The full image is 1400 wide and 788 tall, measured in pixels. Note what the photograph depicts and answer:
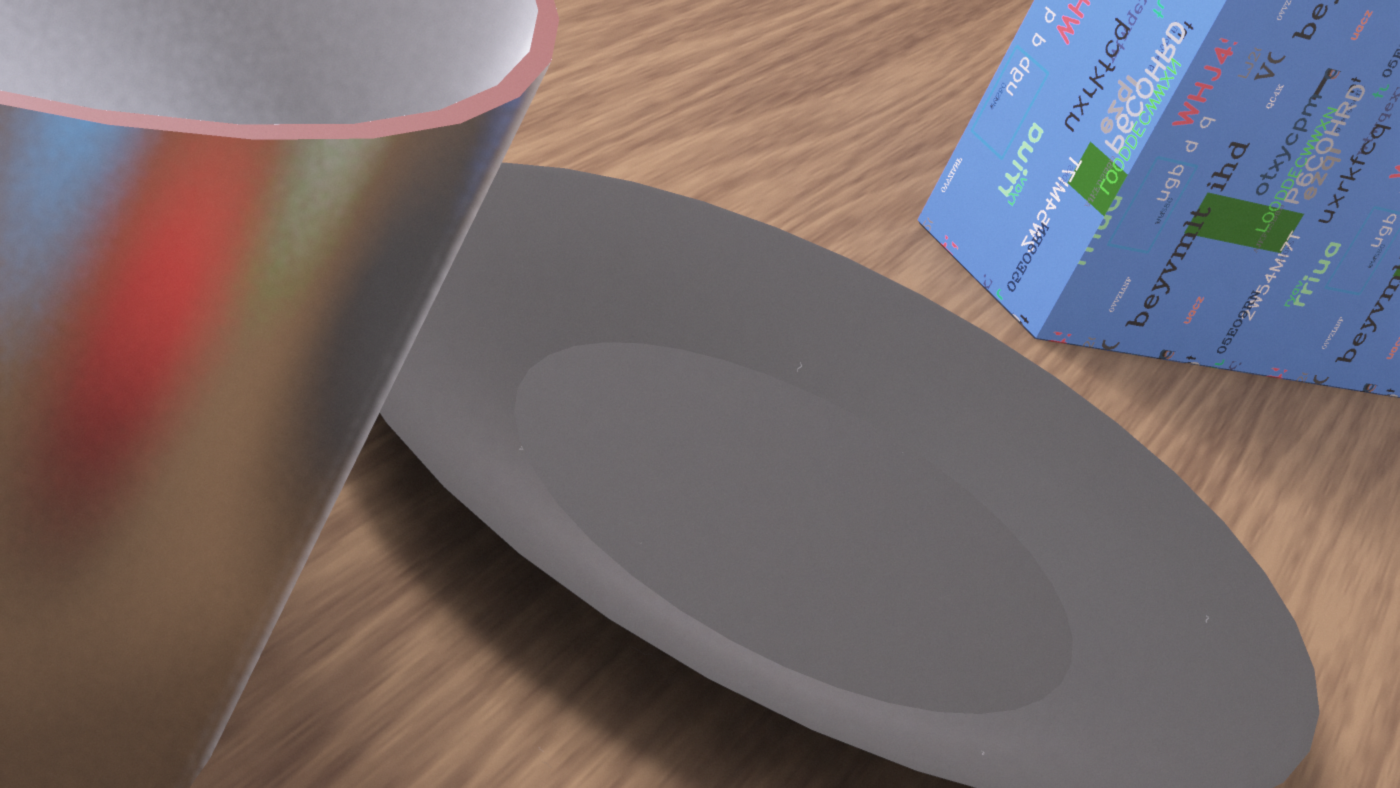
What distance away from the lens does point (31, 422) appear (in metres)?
0.28

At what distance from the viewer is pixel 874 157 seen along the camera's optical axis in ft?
2.46

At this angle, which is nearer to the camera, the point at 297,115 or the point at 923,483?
the point at 297,115

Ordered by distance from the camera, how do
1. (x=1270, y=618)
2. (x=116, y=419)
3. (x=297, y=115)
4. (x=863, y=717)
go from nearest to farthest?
1. (x=116, y=419)
2. (x=297, y=115)
3. (x=863, y=717)
4. (x=1270, y=618)

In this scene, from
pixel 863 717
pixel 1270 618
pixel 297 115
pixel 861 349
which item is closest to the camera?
pixel 297 115

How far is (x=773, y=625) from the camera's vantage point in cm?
47.9

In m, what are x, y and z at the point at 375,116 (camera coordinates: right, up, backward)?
(-0.048, 0.041, -0.397)

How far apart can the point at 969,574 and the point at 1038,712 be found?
0.156 feet

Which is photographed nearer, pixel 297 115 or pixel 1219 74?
pixel 297 115

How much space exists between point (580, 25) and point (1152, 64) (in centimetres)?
16.5

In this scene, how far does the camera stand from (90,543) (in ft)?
0.98

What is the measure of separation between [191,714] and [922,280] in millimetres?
365

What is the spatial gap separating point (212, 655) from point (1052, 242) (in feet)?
1.24

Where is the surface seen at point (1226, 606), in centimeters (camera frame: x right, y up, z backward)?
(10.7, -4.3, -54.5)

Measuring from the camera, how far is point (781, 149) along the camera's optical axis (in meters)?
0.72

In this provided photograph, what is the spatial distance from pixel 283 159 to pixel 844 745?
212mm

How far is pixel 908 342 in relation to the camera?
598 mm

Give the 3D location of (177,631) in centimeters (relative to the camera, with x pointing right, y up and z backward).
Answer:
(-6.3, -2.9, -32.4)

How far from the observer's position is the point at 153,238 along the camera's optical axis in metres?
0.28

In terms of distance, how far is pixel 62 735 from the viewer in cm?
31.7

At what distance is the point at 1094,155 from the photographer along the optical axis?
67.0 centimetres

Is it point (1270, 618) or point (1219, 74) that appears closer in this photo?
point (1270, 618)

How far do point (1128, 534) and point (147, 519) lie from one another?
0.995 ft
